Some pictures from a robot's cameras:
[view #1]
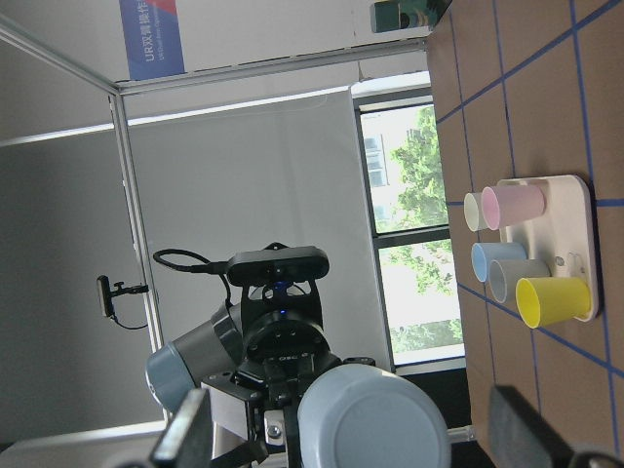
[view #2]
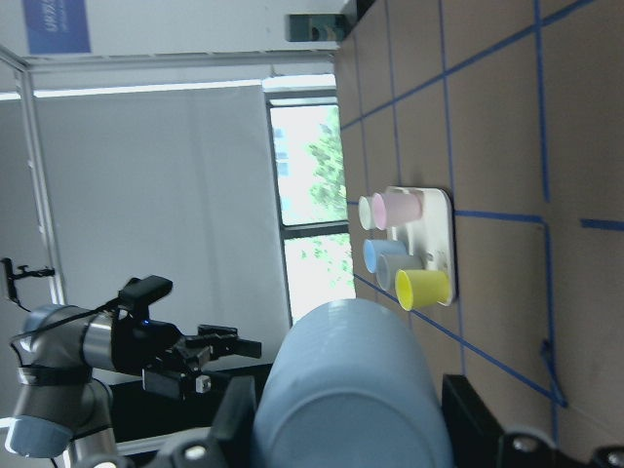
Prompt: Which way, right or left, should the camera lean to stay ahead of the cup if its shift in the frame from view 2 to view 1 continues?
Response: Right.

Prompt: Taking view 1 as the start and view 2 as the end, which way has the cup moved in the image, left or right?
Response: Left.

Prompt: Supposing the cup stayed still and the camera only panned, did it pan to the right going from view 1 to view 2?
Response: Yes.

